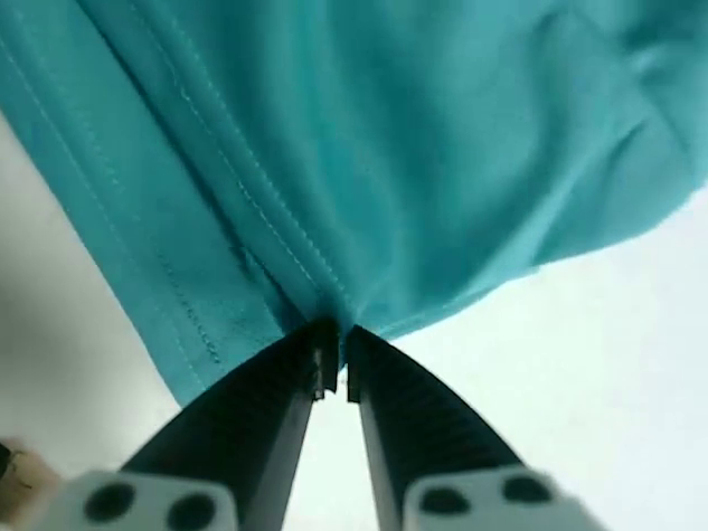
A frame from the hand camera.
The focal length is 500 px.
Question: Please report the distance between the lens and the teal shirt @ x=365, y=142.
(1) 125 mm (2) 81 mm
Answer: 1

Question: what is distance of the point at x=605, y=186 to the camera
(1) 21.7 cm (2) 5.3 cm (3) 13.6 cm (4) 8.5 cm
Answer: 3

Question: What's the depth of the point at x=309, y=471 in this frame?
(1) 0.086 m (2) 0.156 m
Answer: 2

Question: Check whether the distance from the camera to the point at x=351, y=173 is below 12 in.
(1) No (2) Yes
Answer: 2

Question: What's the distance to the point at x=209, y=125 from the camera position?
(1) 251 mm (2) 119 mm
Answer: 2

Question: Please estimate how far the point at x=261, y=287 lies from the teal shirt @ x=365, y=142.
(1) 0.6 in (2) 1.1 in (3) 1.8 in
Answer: 3

